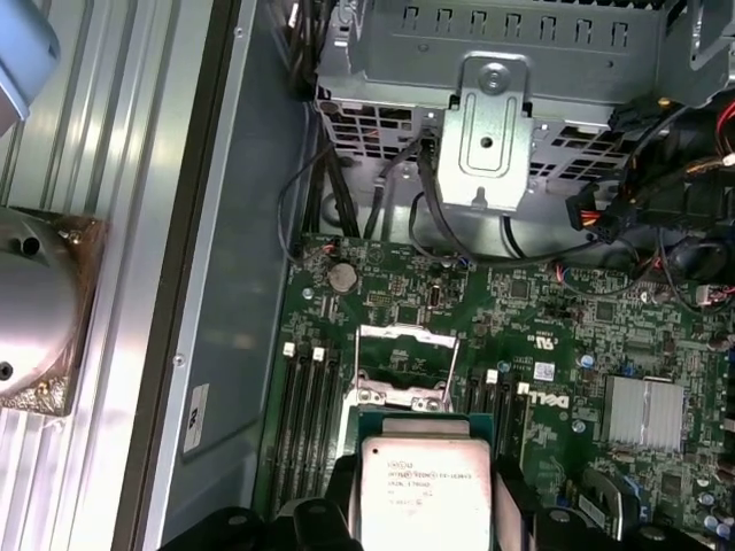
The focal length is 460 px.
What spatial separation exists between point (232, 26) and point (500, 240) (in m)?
0.222

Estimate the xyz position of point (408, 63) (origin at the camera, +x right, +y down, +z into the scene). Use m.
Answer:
(0.024, -0.123, 0.252)

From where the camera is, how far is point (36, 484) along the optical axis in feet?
1.146

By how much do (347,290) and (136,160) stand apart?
0.208 metres

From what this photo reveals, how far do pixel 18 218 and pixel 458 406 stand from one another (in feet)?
1.149

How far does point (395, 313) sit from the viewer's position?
0.320 metres

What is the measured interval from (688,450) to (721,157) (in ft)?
0.630

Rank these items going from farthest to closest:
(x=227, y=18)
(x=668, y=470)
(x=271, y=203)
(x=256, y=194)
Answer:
(x=668, y=470), (x=271, y=203), (x=256, y=194), (x=227, y=18)

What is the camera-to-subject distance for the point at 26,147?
0.379 m

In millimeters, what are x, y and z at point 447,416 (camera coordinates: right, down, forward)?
(29, 46, 158)

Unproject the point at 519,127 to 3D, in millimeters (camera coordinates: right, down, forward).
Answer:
(83, -84, 243)

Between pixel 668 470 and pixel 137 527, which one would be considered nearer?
pixel 137 527

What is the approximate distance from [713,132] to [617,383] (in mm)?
158

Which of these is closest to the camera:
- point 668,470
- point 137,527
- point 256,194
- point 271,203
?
point 137,527

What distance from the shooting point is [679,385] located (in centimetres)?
29.8

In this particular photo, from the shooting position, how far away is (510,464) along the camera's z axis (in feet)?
0.473

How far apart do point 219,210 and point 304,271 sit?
0.147 m

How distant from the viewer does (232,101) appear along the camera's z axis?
0.612 ft

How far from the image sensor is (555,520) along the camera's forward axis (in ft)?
0.341

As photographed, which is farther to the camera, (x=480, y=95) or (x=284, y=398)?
(x=284, y=398)

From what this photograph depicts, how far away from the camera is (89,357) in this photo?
356mm

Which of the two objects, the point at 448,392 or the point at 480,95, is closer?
the point at 480,95

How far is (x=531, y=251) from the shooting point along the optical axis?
328mm
